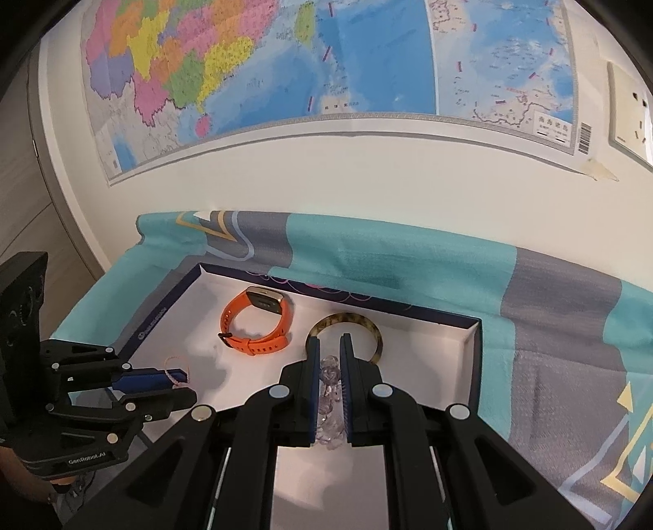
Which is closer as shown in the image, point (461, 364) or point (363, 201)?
point (461, 364)

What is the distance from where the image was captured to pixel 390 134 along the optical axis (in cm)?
19.2

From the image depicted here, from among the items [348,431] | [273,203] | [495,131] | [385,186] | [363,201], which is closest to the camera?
[348,431]

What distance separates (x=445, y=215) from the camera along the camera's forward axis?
0.220m

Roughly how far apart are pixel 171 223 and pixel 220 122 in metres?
0.233

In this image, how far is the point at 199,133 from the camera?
263 millimetres

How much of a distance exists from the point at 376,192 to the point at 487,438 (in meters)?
0.230

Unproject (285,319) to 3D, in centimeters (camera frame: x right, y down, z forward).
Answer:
(-3.6, 3.2, 21.1)

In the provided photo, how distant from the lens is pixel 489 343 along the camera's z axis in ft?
0.567

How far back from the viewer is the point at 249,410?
0.222 feet

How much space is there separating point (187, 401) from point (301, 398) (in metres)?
0.113

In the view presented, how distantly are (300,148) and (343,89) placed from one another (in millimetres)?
82

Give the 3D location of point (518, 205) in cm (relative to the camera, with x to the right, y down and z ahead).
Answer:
(17.9, -7.2, 17.6)

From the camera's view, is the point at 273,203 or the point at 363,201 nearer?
the point at 363,201

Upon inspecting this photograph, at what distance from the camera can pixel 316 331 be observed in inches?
8.29

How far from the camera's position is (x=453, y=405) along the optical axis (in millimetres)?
67

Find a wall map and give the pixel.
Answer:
(286, 61)

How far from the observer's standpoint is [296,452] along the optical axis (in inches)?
5.56
